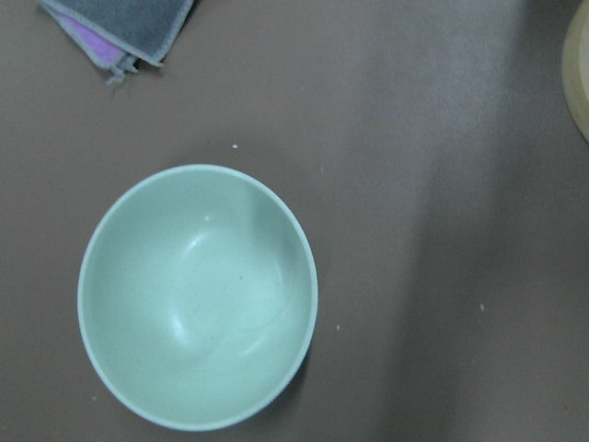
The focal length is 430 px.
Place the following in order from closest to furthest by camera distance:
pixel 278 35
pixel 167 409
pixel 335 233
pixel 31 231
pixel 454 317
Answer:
pixel 167 409 → pixel 454 317 → pixel 335 233 → pixel 278 35 → pixel 31 231

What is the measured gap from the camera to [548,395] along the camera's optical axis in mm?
227

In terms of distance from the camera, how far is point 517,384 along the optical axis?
231mm

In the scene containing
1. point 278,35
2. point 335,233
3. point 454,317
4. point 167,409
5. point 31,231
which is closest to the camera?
point 167,409

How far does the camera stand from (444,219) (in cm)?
25.1

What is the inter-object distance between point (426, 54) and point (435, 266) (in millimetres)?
131

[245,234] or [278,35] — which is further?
[278,35]

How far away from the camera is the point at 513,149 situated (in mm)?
247

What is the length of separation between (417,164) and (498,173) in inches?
1.80

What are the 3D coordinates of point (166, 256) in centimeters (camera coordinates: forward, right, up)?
(26.9, -8.2, -2.3)

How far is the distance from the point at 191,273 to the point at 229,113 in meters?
0.110

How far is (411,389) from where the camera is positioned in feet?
0.796

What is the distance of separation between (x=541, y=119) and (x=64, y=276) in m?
0.326

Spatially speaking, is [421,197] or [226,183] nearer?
[226,183]

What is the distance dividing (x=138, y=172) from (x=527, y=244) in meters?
0.253

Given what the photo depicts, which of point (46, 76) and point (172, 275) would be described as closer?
point (172, 275)

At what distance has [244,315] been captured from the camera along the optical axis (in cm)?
26.5

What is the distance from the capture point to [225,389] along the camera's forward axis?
0.235m

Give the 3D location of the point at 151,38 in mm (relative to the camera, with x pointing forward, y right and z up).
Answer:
(304, -103, 130)

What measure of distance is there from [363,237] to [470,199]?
66 mm

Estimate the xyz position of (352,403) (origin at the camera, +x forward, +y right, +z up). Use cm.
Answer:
(24.9, 3.3, -10.8)

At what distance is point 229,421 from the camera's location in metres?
0.204

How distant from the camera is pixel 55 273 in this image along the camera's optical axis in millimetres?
303
